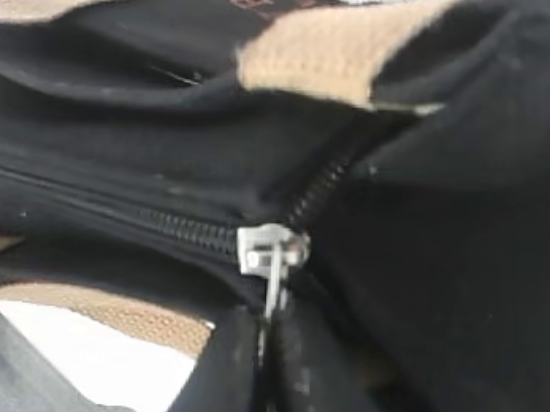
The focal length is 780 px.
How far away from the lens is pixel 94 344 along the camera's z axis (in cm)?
53.7

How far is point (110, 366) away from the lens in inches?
20.76

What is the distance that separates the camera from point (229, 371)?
0.313 ft

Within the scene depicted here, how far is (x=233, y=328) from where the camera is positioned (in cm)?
10.8

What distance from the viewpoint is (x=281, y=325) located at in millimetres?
109

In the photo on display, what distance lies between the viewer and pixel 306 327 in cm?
10.8

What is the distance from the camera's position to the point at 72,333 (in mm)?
553

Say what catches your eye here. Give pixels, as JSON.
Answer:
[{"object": "silver slider", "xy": [271, 251]}]

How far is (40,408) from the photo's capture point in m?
1.806
